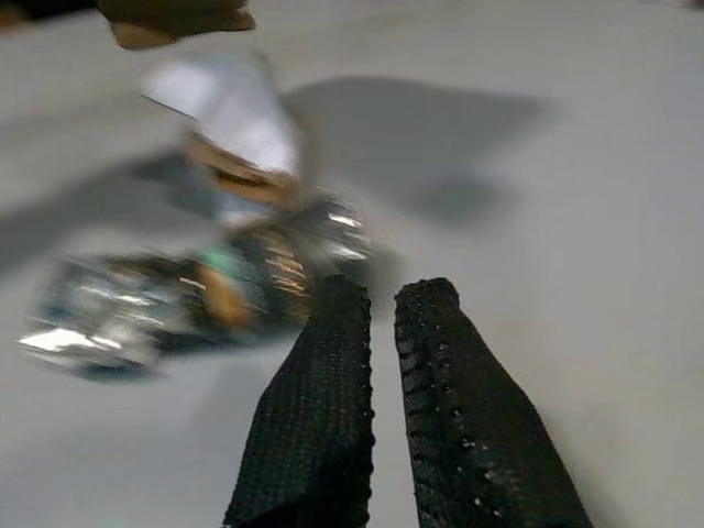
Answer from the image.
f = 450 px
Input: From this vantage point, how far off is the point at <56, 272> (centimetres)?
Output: about 19.0 cm
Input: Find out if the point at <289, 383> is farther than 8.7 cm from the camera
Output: no
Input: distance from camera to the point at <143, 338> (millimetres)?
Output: about 170 mm
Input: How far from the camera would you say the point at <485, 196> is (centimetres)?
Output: about 22.3 cm
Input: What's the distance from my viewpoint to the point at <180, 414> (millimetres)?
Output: about 147 mm
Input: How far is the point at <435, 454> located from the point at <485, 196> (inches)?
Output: about 7.1 in
